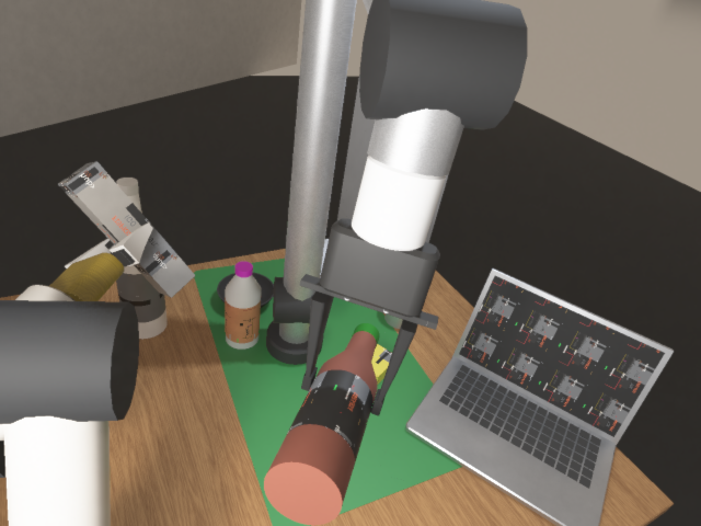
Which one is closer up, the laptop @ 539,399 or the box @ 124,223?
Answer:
Pretty sure it's the box.
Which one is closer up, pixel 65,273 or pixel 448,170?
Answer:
Pretty sure it's pixel 448,170.
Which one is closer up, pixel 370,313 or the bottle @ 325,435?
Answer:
Pretty sure it's the bottle @ 325,435.
